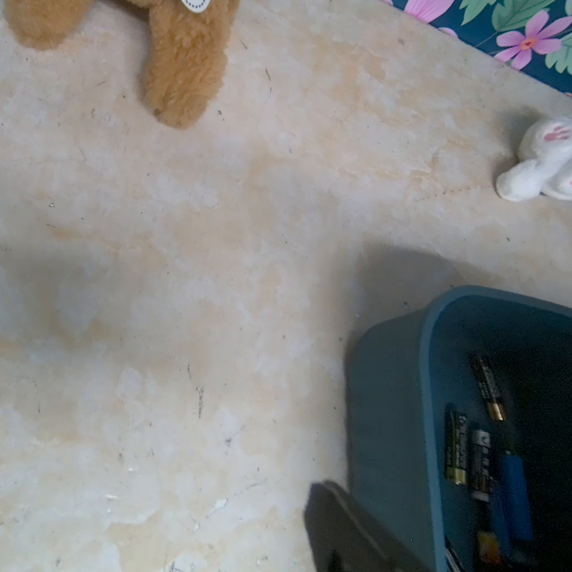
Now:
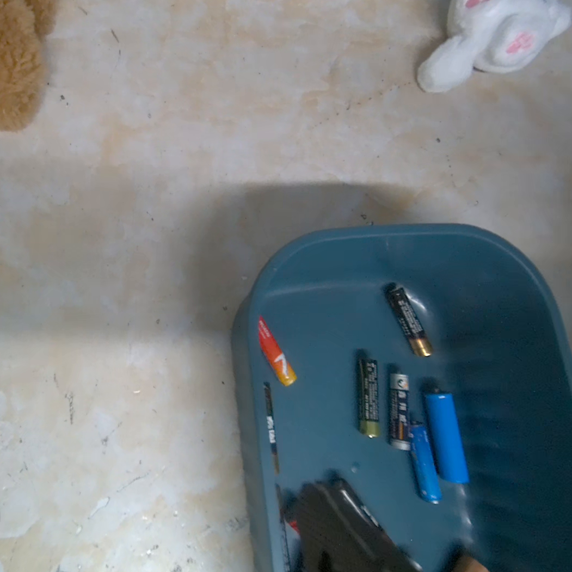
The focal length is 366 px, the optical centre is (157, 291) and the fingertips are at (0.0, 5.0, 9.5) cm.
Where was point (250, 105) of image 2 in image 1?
[370, 167]
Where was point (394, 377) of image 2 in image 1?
[478, 434]
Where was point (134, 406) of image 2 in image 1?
[257, 413]
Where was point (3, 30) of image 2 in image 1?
[213, 38]
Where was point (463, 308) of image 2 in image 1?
[539, 384]
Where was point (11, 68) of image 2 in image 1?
[206, 73]
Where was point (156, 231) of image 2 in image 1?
[288, 254]
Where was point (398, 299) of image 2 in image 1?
[482, 365]
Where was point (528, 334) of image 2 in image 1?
out of view
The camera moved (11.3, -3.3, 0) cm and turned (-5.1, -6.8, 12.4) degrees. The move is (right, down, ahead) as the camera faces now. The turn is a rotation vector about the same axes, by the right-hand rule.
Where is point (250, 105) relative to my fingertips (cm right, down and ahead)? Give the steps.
Same point in image 1: (370, 167)
Lens distortion: small
With the camera's turn undone = (370, 167) rotated by (5.1, 6.8, -12.4) degrees = (403, 64)
Parallax in x = 403 - 250 = 153 px
Pixels from centre = 403 - 157 = 246 px
Depth = (focal length * move right - pixels from centre * move ahead) / parallax = (366 * 11.3 - 246 * 0) / 153 = (4135.8 - 0) / 153 = 4135.8 / 153 = 27.0 cm
Right of the camera ~ 7.0 cm
Down from the camera ~ -12.9 cm
Offset = (right, down, depth) - fingertips = (7.0, -12.9, 27.0) - (0.0, 5.0, 9.5) = (7.0, -17.9, 17.5) cm
Is that point where the fingertips would close? no
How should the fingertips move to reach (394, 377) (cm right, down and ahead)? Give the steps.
Same point in image 1: (478, 434)
Lens distortion: small
With the camera's turn undone = (478, 434) rotated by (5.1, 6.8, -12.4) degrees = (578, 330)
Parallax in x = 578 - 394 = 184 px
Pixels from centre = 578 - 157 = 421 px
Depth = (focal length * move right - pixels from centre * move ahead) / parallax = (366 * 11.3 - 421 * 0) / 184 = (4135.8 - 0) / 184 = 4135.8 / 184 = 22.5 cm
Right of the camera ~ 14.7 cm
Down from the camera ~ 4.9 cm
Offset = (right, down, depth) - fingertips = (14.7, 4.9, 22.5) - (0.0, 5.0, 9.5) = (14.7, -0.1, 13.0) cm
Is that point where the fingertips would close? no
